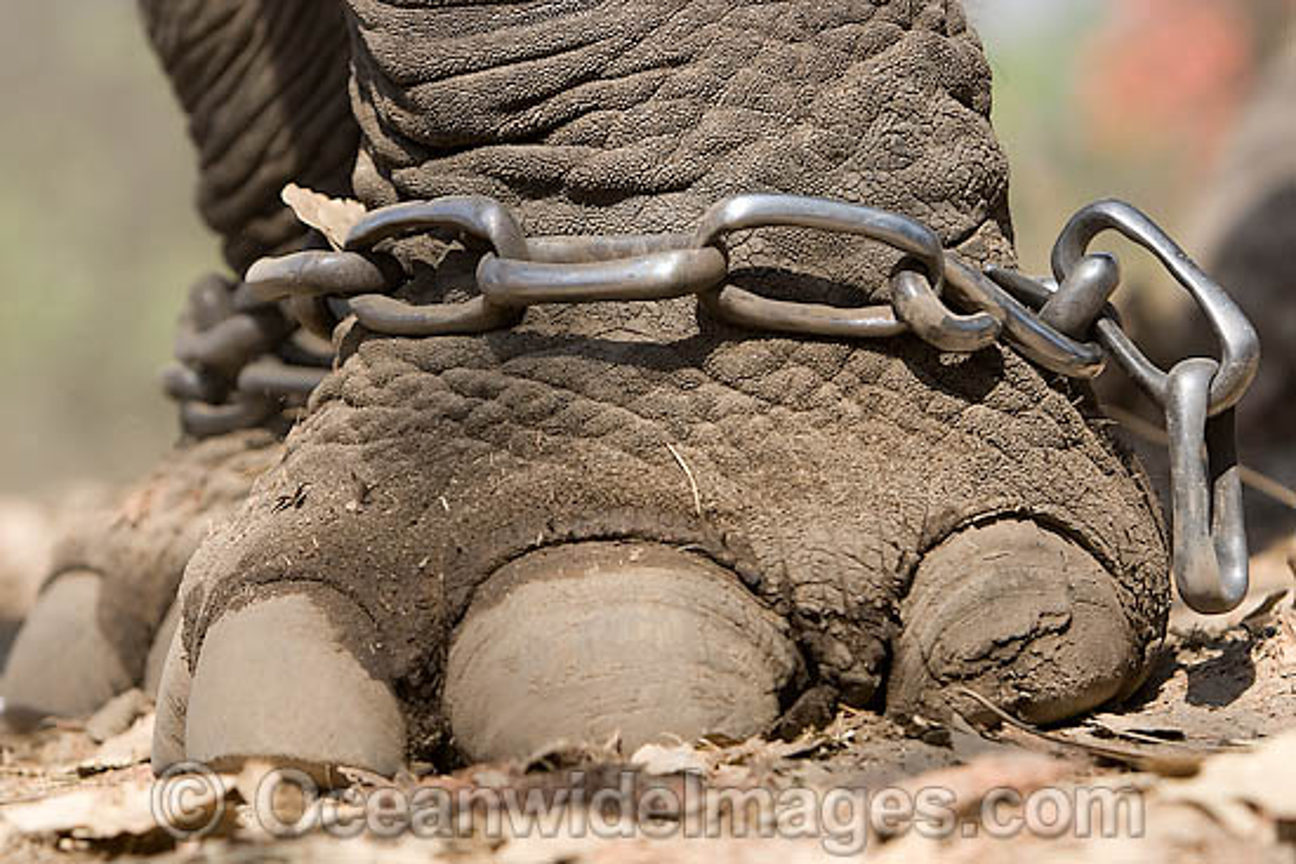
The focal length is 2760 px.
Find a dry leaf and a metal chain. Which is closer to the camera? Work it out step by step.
Dry leaf: pixel (324, 213), depth ≈ 124.2 cm
Metal chain: pixel (913, 307), depth ≈ 110.8 cm
Comparison: 110.8 < 124.2
Closer to the camera: metal chain
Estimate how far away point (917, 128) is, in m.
1.176
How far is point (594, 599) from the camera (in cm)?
105.9
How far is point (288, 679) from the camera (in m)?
1.060
